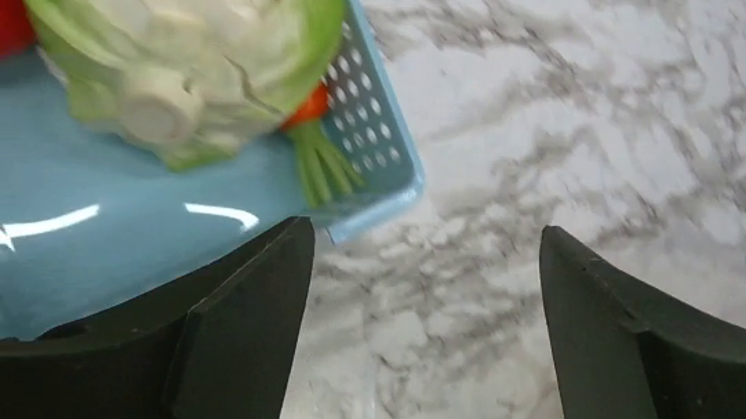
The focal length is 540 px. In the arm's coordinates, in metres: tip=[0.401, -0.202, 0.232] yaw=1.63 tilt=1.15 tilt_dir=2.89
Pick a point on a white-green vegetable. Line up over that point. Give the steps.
White-green vegetable: pixel (179, 54)
Where the gripper would land: (235, 257)
Offset right in the picture ≈ -0.051 m
Offset up in the picture ≈ 0.080 m
Picture right, in the arm's axes = (cos(yaw), sin(yaw)) = (cos(1.63), sin(1.63)) = (-0.059, 0.998)
Picture up, in the arm's axes = (-sin(yaw), cos(yaw)) = (-0.998, -0.059)
Move = offset right × picture right + offset up × picture up = -0.051 × (-0.059, 0.998) + 0.080 × (-0.998, -0.059) = (-0.077, -0.056) m
New position = tip + move = (0.401, -0.202) + (-0.077, -0.056) = (0.324, -0.258) m
Length of the move = √((-0.077)² + (-0.056)²) = 0.095 m
Lined up already (within 0.02 m)? 0.095 ≥ 0.02, so no
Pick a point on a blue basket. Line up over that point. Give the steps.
Blue basket: pixel (102, 226)
Where the gripper would land: (235, 257)
Offset right in the picture ≈ -0.069 m
Offset up in the picture ≈ 0.015 m
Picture right, in the arm's axes = (cos(yaw), sin(yaw)) = (cos(1.63), sin(1.63)) = (-0.059, 0.998)
Picture up, in the arm's axes = (-sin(yaw), cos(yaw)) = (-0.998, -0.059)
Move = offset right × picture right + offset up × picture up = -0.069 × (-0.059, 0.998) + 0.015 × (-0.998, -0.059) = (-0.011, -0.070) m
New position = tip + move = (0.401, -0.202) + (-0.011, -0.070) = (0.390, -0.272) m
Length of the move = √((-0.011)² + (-0.070)²) = 0.071 m
Lined up already (within 0.02 m)? 0.071 ≥ 0.02, so no
